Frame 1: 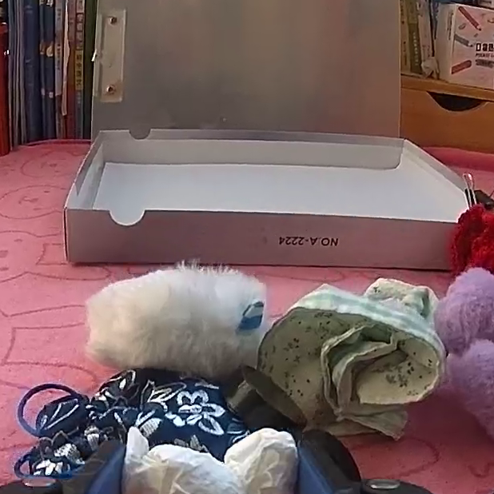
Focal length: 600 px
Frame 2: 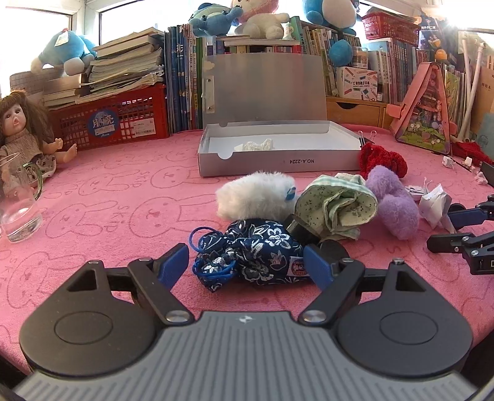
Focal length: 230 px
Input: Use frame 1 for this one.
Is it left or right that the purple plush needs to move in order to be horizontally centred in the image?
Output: left
